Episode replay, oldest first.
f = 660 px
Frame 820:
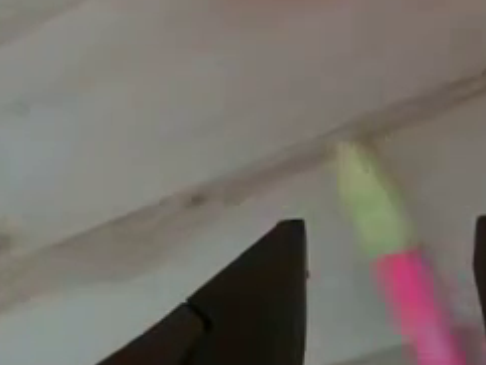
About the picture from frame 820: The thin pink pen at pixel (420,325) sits 14.1 centimetres from the camera.
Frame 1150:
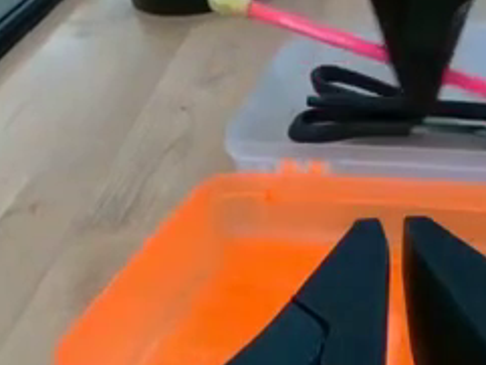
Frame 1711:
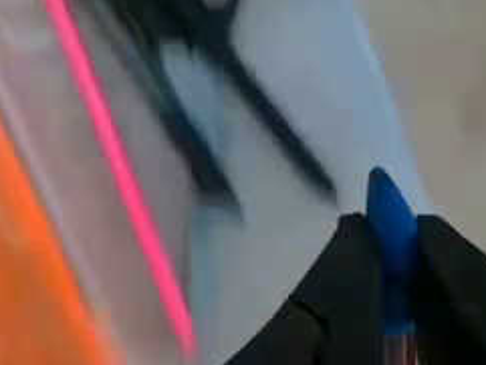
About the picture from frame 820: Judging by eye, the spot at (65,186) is 17.2 centimetres from the camera.
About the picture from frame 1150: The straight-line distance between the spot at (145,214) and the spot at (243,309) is 9.5 centimetres.
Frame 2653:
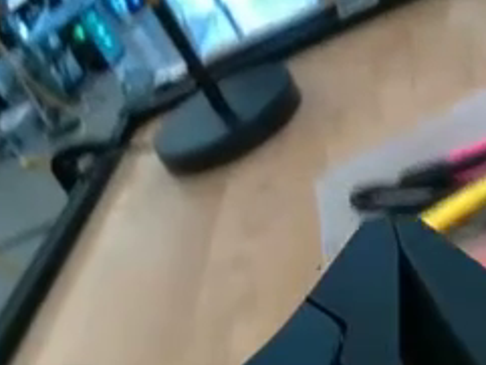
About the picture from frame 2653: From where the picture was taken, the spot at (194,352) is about 40.9 centimetres away.
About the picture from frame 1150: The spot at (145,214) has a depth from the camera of 35.6 centimetres.
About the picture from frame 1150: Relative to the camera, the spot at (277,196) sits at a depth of 30.3 centimetres.
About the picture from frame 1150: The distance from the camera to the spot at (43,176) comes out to 40.9 centimetres.
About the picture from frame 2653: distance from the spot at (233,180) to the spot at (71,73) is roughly 435.6 centimetres
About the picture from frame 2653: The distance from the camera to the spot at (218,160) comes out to 60.0 centimetres.
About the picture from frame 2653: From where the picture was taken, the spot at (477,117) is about 40.0 centimetres away.
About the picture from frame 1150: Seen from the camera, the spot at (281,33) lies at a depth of 49.9 centimetres.
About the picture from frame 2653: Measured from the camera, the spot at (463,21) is 58.8 centimetres away.
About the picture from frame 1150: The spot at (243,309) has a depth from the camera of 28.4 centimetres.
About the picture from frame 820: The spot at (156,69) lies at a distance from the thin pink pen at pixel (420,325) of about 8.3 centimetres.
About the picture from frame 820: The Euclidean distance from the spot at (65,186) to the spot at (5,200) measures 2.0 centimetres.
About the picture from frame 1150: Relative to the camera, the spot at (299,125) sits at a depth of 36.5 centimetres.
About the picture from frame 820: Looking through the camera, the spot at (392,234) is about 13.9 centimetres away.
